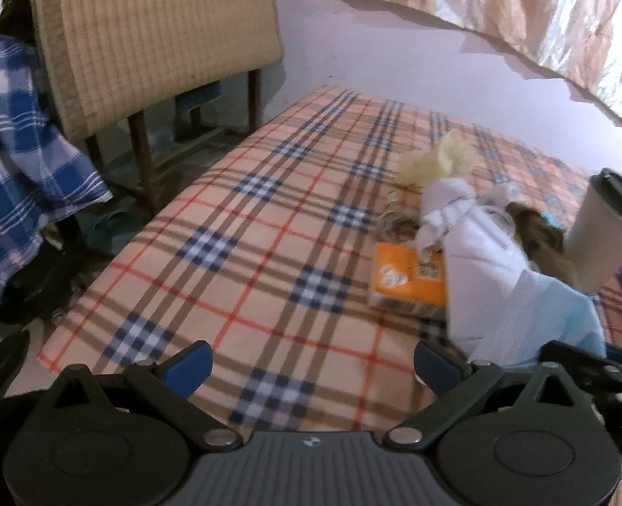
> is the camera less than 36 cm away from the white mask seen at [479, 253]
Yes.
> Work out how far the orange tissue pack seen at [408, 283] is from the white mask seen at [479, 253]. Answer in a sentence.
They're about 5.7 cm apart.
> Checking: how far is the orange tissue pack seen at [408, 283] from my camera right now? Answer in a sentence.
I'd estimate 21.6 cm.
> In terms of distance to the camera, which is greater: the point at [337, 308] or the point at [476, 188]? Answer in a sentence.
The point at [476, 188] is the farther one.
> Tell me: the point at [504, 166] or the point at [242, 291], which is nearer the camera? Tell me briefly.
Looks like the point at [242, 291].
